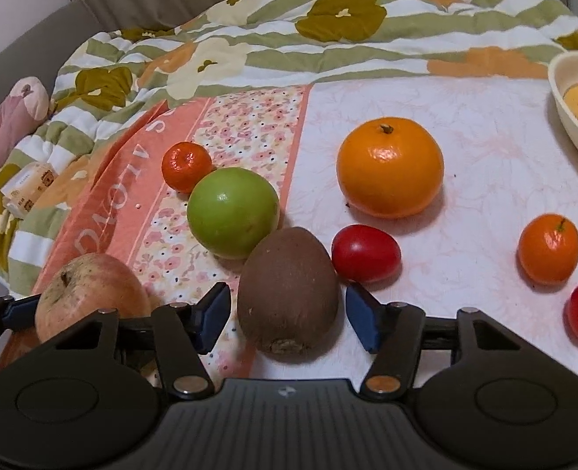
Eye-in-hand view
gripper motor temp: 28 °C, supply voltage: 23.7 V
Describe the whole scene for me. A black gripper reaches in from the bottom edge, with its fingers around a brown, egg-shaped fruit that looks like a kiwi. Around it on a pale surface are a green apple-like fruit, an orange, a dark red oval fruit and small orange-red tomatoes, with a larger peach-coloured fruit at the left. A camouflage-patterned cloth runs along the back, and part of a white bowl shows at the right edge.
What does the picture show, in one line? A black robot gripper is positioned around a brown kiwi-like fruit among other round fruits and tomatoes on a table with patterned cloth.
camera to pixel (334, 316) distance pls 0.149 m
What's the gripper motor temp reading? The gripper motor temp is 28 °C.
